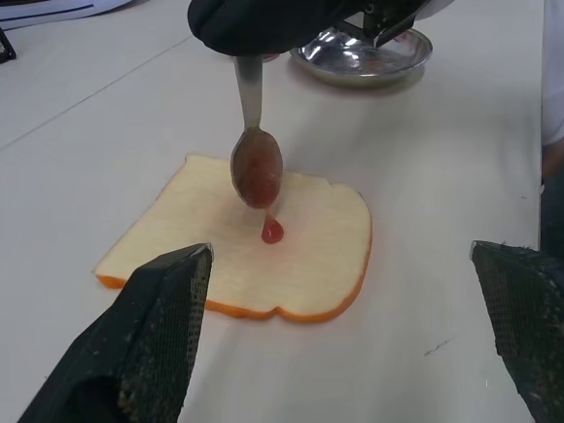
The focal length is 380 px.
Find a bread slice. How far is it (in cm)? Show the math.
Pixel: (311, 249)
Edges: (140, 218), (366, 266)
Size in pixels = sqrt((366 - 140)^2 + (266 - 218)^2) = 231 px
Real size: about 13.6 cm
Depth = focal length * real size / size in pixels = 380 * 13.6 / 231 = 22.4 cm
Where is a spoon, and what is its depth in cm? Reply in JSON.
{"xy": [256, 165], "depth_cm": 17.6}
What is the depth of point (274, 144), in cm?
18.1
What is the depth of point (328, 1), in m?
0.129
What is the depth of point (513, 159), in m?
0.275
